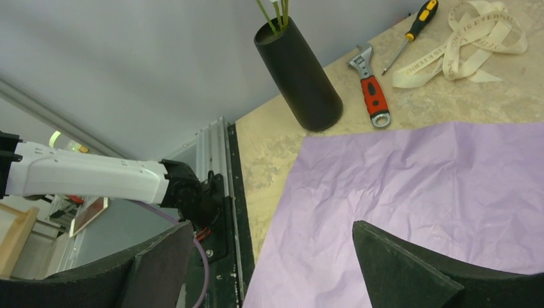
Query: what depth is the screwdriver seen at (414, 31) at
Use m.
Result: approx. 0.567 m
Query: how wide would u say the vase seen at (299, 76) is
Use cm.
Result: approx. 8.2 cm
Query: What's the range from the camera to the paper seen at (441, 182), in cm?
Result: approx. 38.7 cm
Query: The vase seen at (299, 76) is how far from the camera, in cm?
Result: approx. 46.9 cm
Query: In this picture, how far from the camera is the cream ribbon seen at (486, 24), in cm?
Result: approx. 49.1 cm
